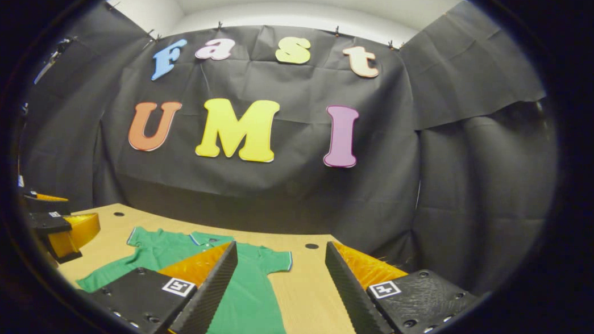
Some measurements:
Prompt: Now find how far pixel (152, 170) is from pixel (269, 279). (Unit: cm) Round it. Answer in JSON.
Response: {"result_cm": 74}

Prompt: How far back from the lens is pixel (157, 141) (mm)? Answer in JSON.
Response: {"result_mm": 686}

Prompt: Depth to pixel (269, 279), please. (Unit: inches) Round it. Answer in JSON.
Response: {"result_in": 15}

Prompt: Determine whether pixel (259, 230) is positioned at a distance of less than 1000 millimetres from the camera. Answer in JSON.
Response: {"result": true}

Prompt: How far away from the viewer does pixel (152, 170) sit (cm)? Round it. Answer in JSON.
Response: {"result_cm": 66}

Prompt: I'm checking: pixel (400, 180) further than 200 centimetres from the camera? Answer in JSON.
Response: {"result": false}

